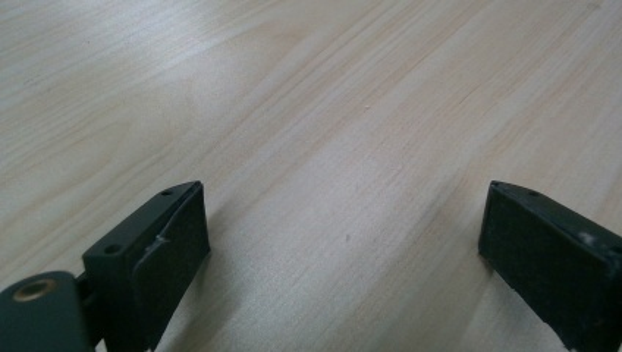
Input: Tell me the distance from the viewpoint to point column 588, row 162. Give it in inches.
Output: Roughly 4.7 in
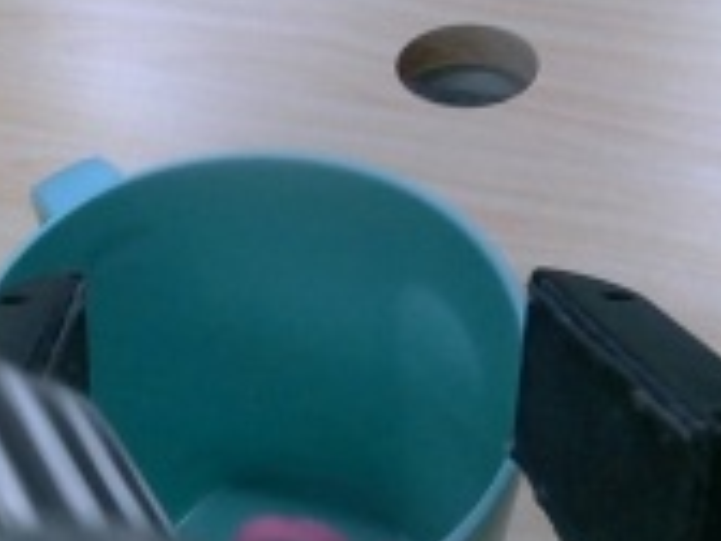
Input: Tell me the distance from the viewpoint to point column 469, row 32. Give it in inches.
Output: Roughly 14.3 in
